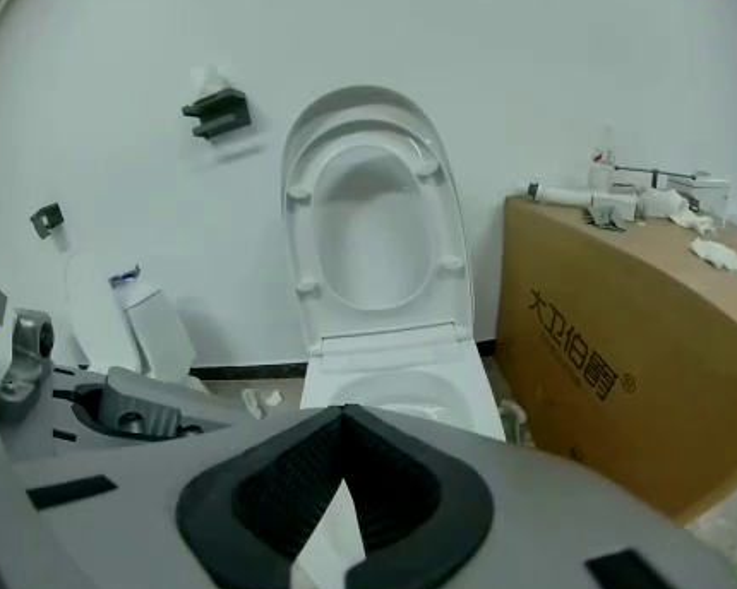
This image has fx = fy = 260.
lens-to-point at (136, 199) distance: 73.6 cm
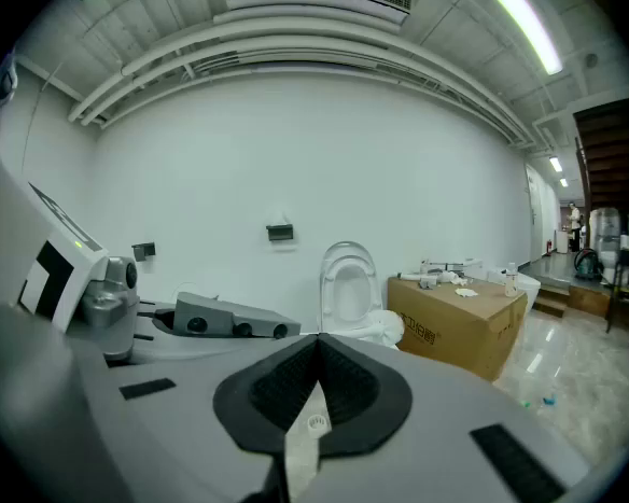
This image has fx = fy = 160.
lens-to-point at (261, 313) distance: 11.7 cm
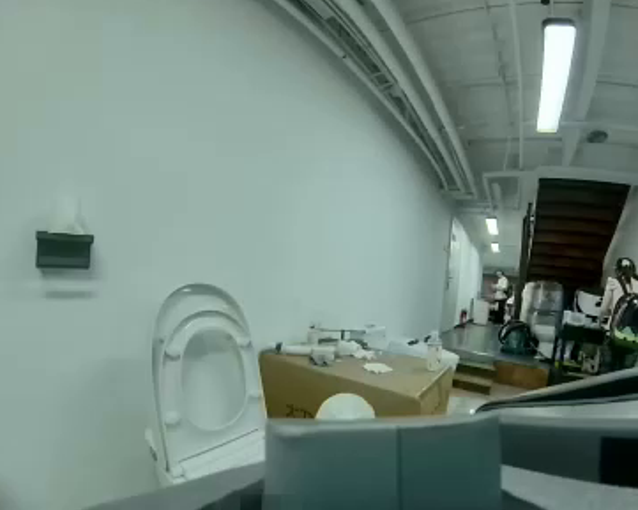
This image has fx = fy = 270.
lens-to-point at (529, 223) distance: 366.7 cm
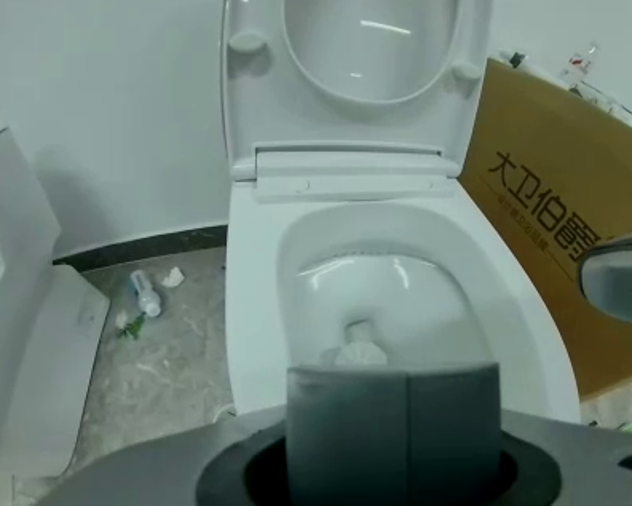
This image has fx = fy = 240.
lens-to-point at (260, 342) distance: 19.6 cm
